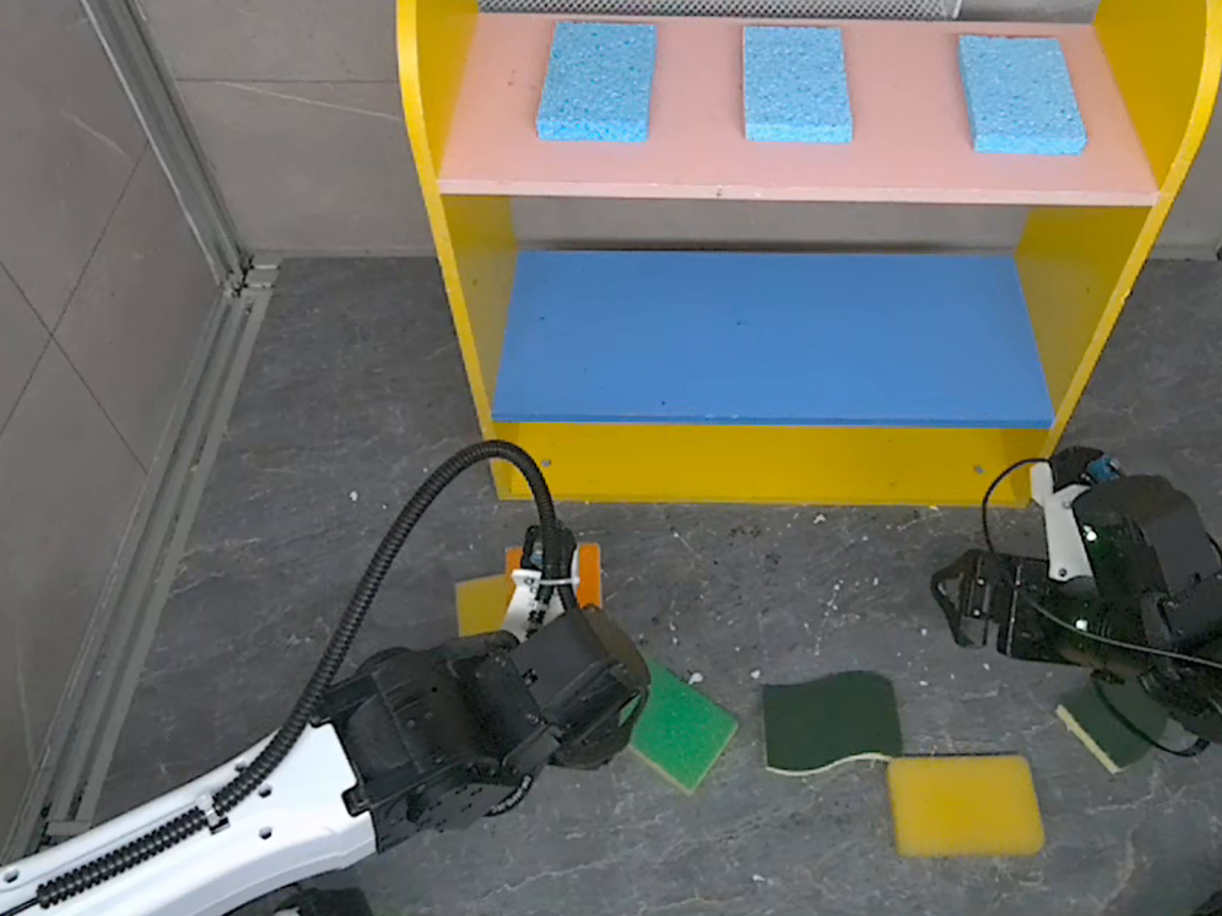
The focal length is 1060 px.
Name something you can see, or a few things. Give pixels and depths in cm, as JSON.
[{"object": "large yellow sponge", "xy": [940, 806], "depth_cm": 82.8}]
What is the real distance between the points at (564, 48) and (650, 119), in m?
0.098
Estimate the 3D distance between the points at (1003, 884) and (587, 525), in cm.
46.0
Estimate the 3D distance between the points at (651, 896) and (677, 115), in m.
0.587
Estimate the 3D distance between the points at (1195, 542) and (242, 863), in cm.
51.4
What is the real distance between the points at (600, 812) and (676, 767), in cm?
7.0
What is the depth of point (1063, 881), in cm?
81.1
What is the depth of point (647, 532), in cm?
100.4
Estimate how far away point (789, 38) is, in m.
0.795
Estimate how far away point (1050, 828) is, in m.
0.827
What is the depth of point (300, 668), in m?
0.925
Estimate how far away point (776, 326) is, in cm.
98.3
